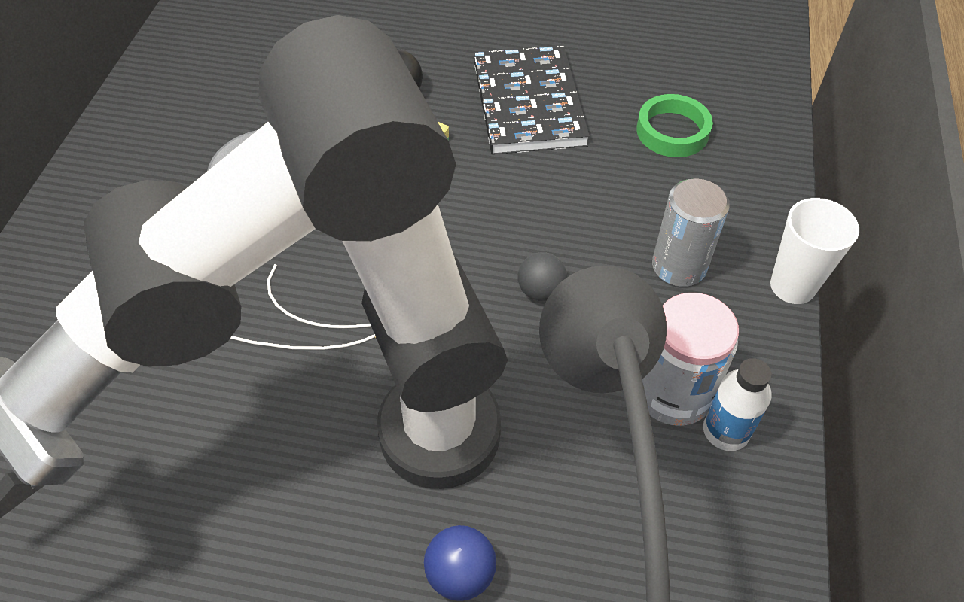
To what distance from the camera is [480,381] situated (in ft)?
2.502

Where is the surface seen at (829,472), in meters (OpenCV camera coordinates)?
(0.494, 0.245, 1.251)

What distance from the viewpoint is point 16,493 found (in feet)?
2.165

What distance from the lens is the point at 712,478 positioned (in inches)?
35.40

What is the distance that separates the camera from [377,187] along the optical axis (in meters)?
0.529

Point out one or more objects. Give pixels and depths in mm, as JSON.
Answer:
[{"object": "cup", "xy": [806, 259], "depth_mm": 956}]

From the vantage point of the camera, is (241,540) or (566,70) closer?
(241,540)

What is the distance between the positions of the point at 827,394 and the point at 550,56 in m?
0.651

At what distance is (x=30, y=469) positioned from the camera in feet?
2.100

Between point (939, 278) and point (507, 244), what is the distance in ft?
1.608

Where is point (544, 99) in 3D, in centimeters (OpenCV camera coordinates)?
(8.6, -27.7, 120.9)

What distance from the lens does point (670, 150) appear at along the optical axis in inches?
45.81

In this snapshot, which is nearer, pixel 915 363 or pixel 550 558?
pixel 550 558

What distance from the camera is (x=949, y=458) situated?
0.880 metres

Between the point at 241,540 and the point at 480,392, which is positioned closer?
the point at 480,392

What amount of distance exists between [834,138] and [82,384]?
1.302 meters

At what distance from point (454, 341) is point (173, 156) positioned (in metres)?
0.639

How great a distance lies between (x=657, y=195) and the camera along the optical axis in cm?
113.1
